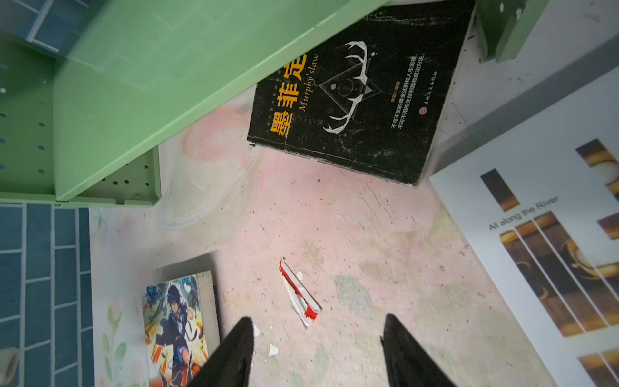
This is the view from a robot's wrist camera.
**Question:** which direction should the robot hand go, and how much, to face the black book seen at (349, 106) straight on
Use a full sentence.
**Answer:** The in-plane displacement between the gripper axis and the black book amounts to 3.9 centimeters right and 6.8 centimeters up.

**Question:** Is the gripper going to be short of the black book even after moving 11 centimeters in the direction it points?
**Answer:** Yes

